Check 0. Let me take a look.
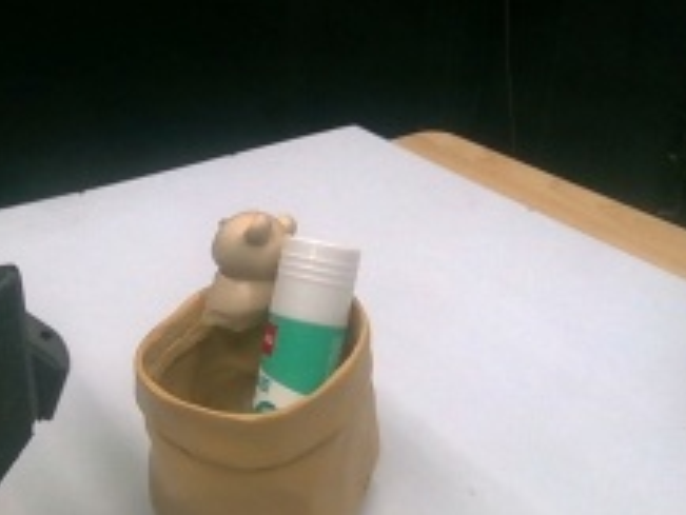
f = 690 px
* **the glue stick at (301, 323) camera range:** 21.4 centimetres.
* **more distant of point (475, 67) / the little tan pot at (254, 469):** Point (475, 67).
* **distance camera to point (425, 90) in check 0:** 143.0 centimetres.
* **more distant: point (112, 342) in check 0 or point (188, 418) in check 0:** Point (112, 342) in check 0.
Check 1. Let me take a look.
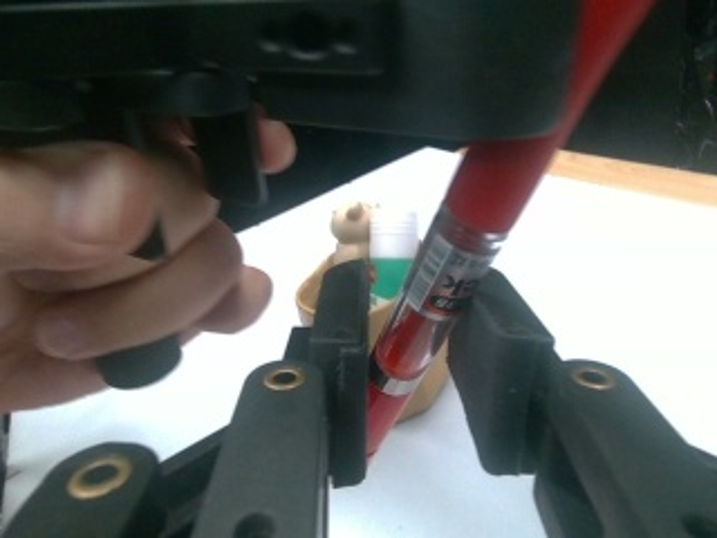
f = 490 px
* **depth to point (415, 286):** 9.7 centimetres.
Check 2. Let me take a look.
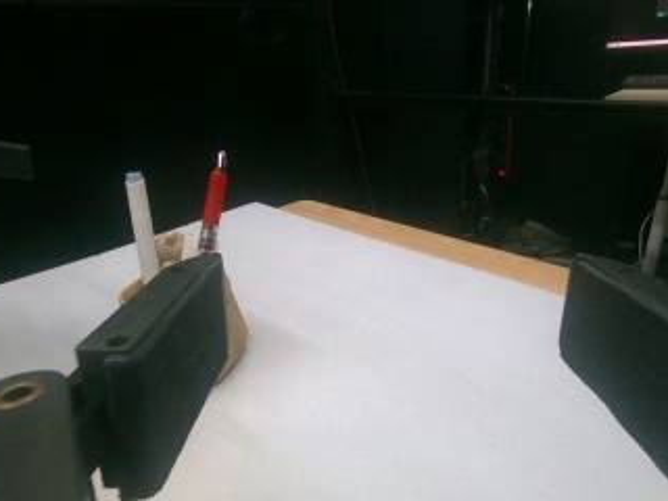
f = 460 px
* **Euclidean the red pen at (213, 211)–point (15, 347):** 23.8 centimetres.
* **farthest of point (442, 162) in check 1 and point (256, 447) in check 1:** Point (442, 162) in check 1.
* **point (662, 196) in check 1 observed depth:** 43.2 centimetres.
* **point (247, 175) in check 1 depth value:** 9.0 centimetres.
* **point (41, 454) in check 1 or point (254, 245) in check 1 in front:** Point (41, 454) in check 1.
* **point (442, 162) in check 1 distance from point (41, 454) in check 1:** 47.1 centimetres.
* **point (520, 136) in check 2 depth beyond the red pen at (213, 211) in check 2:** 168.7 centimetres.
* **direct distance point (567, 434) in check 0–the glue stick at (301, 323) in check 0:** 14.3 centimetres.
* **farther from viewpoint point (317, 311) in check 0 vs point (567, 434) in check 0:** Point (567, 434) in check 0.
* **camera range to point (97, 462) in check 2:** 6.7 centimetres.
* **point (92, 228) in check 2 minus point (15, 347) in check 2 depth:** 64.3 centimetres.
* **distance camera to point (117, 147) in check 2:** 105.2 centimetres.
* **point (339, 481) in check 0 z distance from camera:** 21.9 centimetres.
